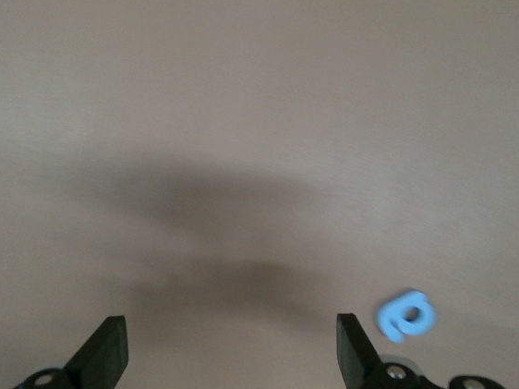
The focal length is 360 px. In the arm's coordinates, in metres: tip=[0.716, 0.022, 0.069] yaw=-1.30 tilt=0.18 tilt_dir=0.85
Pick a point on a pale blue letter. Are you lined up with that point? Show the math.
Pale blue letter: at (404, 315)
Going straight down, the gripper lands at: (250, 283)
Gap right in the picture ≈ 0.098 m
Gap up in the picture ≈ -0.019 m
Picture right, in the arm's axes = (cos(yaw), sin(yaw)) = (cos(-1.30), sin(-1.30)) = (0.267, -0.964)
Picture up, in the arm's axes = (-sin(yaw), cos(yaw)) = (0.964, 0.267)
Move = gap right · picture right + gap up · picture up = 0.098 · (0.267, -0.964) + (-0.019) · (0.964, 0.267) = (0.008, -0.100) m
Goal = tip + move = (0.716, 0.022) + (0.008, -0.100) = (0.724, -0.078) m
Length of the move = √(0.008² + (-0.100)²) = 0.100 m
Lined up (within 0.02 m)? 0.100 ≥ 0.02, so no
